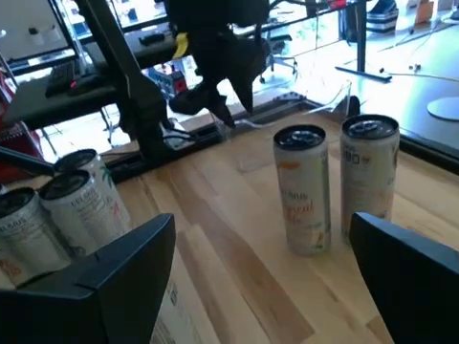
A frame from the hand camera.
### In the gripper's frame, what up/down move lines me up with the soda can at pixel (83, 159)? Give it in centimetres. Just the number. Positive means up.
-6

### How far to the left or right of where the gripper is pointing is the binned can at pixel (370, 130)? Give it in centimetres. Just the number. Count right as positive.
12

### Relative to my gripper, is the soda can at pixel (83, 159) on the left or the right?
left

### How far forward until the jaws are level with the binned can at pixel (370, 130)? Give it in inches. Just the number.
8

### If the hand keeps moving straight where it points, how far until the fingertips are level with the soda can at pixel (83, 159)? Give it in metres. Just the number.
0.27

